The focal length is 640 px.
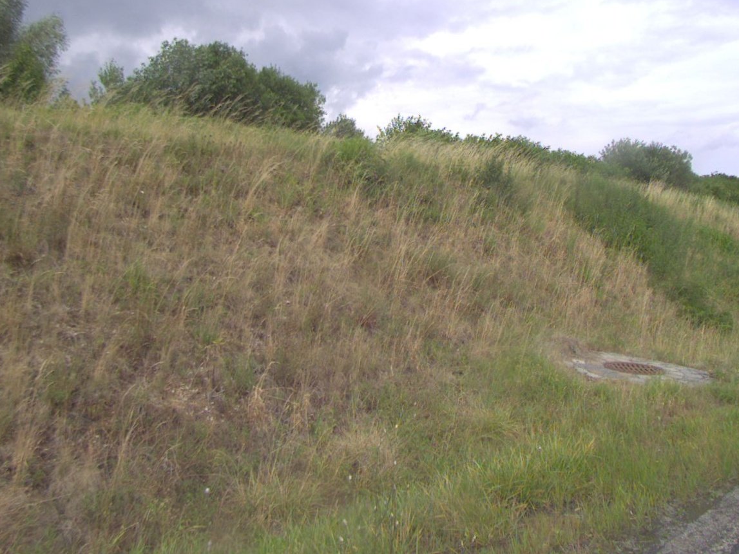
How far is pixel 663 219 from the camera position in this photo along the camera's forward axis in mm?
19327

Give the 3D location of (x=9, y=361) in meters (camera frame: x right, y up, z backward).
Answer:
(-2.92, -0.66, -5.22)

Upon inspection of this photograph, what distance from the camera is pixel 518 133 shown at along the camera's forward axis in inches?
1340

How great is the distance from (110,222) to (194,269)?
106 cm

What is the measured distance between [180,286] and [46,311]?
1.48 m

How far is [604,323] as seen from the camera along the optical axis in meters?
10.9

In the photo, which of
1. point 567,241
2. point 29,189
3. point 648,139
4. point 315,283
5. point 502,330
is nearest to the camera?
point 29,189

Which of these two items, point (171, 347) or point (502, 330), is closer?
point (171, 347)

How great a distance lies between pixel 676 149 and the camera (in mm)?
58518

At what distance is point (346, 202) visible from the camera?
427 inches

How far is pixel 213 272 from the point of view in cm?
753

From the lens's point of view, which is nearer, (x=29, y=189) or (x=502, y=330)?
(x=29, y=189)

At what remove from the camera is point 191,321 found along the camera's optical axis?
6553mm

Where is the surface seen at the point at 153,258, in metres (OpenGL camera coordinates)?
(-2.40, 0.20, -7.12)

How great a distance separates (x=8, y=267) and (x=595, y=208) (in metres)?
14.8

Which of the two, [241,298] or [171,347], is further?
[241,298]

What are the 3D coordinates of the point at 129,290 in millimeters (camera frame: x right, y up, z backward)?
(-2463, -134, -6559)

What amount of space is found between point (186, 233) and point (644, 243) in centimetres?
1265

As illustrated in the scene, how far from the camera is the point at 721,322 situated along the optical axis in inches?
548

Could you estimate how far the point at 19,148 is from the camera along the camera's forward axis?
7.65 m

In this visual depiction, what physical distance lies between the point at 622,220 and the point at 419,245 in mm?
8248

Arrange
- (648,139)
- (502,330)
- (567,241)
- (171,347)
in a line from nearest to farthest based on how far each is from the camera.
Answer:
(171,347) < (502,330) < (567,241) < (648,139)

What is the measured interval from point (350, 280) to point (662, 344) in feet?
16.9
